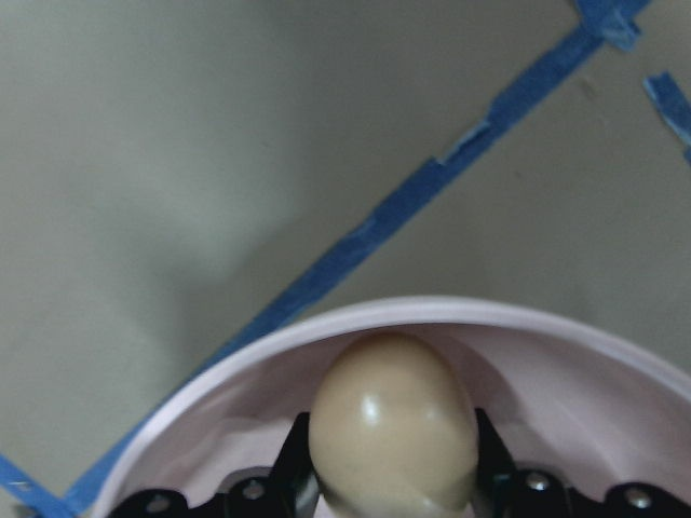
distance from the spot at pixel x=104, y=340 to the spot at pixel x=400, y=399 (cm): 9.6
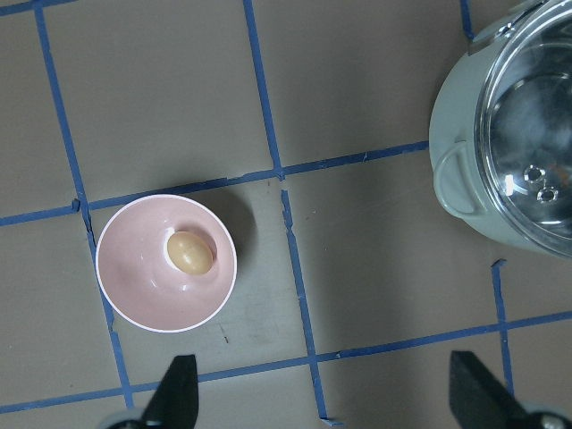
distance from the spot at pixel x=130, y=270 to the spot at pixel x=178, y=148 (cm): 15.2
